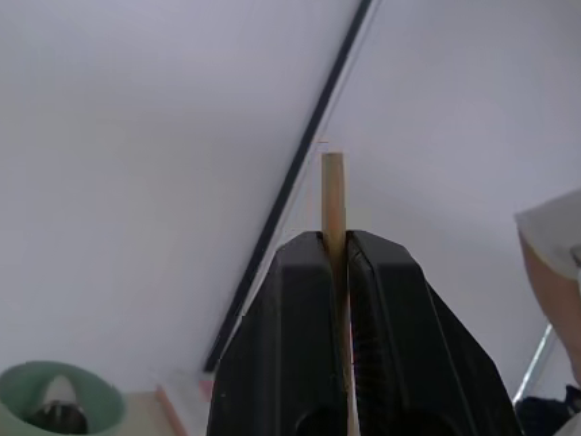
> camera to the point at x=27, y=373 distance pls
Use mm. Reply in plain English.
The point at x=27, y=373 sits 555 mm from the camera.
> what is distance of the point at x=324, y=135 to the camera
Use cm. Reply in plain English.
From the lens, the point at x=324, y=135 is about 101 cm away.
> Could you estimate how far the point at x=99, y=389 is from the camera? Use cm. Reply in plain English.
Along the camera's viewing axis, the point at x=99, y=389 is 59 cm out.
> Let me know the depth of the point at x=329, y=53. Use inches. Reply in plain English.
The z-distance from the camera to the point at x=329, y=53 is 38 in.
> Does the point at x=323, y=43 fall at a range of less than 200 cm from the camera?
Yes.
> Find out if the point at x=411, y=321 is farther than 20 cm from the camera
No.
